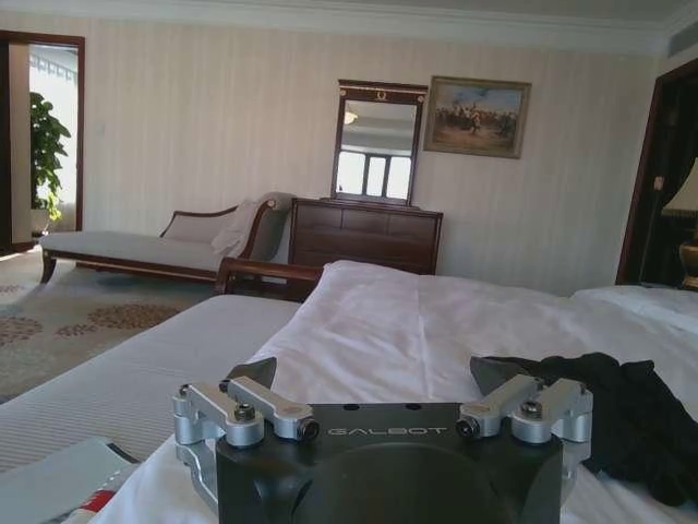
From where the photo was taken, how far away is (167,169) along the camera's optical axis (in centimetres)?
387.1

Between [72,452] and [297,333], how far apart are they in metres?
0.405

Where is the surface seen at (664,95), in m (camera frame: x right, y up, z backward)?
(2.398, 1.318, -3.259)

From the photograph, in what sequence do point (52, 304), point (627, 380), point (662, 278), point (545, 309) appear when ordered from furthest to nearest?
point (662, 278), point (52, 304), point (545, 309), point (627, 380)

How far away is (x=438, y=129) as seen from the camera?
360.2cm

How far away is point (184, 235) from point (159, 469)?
363.8 cm

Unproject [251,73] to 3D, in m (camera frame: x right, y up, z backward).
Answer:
(-0.857, 1.675, -3.690)

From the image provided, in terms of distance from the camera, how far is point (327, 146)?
371.4 centimetres

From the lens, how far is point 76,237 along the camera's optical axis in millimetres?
3356

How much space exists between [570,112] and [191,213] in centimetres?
333.8

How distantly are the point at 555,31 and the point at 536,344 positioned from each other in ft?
11.361

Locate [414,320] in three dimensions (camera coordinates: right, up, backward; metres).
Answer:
(0.149, -0.121, -0.998)

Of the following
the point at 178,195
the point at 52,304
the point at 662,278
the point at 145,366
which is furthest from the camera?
the point at 178,195

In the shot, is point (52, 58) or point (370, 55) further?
point (52, 58)

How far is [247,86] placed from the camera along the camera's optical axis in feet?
12.163

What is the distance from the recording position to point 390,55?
356.7 centimetres

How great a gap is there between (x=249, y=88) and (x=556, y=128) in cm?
261.3

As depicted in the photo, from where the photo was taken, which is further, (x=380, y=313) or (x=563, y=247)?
(x=563, y=247)

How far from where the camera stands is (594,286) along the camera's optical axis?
364.7 cm

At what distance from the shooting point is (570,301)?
5.266 ft

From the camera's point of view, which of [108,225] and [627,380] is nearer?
[627,380]

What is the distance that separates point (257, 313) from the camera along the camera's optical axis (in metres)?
1.575

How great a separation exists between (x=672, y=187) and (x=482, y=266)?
5.066 feet
